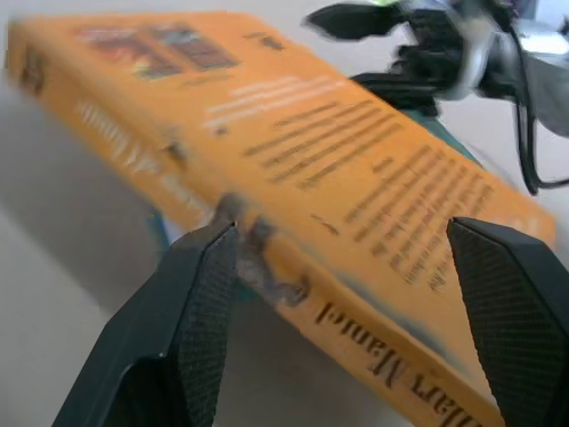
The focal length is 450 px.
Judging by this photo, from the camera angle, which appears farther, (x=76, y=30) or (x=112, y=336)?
(x=76, y=30)

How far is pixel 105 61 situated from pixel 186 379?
15.2 centimetres

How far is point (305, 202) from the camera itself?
158mm

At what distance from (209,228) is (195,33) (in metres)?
0.165

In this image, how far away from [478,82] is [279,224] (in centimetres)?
24.8

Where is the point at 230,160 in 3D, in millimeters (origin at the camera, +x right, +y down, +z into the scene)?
(-19, -19, 160)

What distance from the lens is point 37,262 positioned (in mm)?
182

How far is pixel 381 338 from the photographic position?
0.129 m

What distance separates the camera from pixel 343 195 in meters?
0.171

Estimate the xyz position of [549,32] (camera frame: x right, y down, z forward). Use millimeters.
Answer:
(209, -143, 340)

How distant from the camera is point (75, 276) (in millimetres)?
184

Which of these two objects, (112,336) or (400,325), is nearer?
(112,336)

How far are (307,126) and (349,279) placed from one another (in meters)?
0.090

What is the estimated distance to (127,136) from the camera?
16.2 centimetres

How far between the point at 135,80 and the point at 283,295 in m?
0.104

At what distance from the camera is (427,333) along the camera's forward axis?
0.130 metres

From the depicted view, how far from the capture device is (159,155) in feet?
0.510

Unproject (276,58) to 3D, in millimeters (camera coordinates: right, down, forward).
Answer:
(-4, -87, 251)

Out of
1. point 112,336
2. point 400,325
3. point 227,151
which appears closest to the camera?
point 112,336

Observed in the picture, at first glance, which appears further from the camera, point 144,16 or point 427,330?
point 144,16

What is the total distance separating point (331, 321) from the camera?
135 millimetres

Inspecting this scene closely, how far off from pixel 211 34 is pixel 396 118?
111 mm

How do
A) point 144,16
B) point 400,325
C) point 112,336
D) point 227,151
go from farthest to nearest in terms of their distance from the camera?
point 144,16 → point 227,151 → point 400,325 → point 112,336
